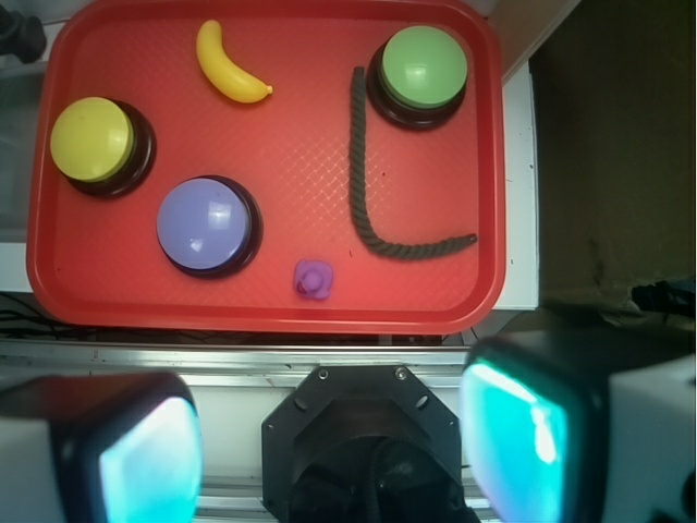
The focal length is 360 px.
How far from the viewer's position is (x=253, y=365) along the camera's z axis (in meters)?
0.28

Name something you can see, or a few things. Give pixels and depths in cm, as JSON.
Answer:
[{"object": "banana", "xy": [229, 67], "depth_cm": 28.5}]

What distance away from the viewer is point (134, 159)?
281mm

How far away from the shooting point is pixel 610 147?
23.5cm

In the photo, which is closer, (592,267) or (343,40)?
(592,267)

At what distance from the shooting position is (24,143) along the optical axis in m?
0.30

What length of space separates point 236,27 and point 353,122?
0.14 metres

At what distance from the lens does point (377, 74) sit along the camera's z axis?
0.29 meters

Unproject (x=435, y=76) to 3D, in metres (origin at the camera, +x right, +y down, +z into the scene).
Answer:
(0.081, -0.149, 0.274)

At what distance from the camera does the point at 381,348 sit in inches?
11.31

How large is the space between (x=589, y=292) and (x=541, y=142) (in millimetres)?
139

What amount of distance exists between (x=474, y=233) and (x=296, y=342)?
173 millimetres

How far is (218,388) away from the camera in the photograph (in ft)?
0.94

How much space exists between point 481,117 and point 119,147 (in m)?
0.30

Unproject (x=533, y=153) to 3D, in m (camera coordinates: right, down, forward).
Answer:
(0.180, -0.101, 0.311)

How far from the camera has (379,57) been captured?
287 millimetres
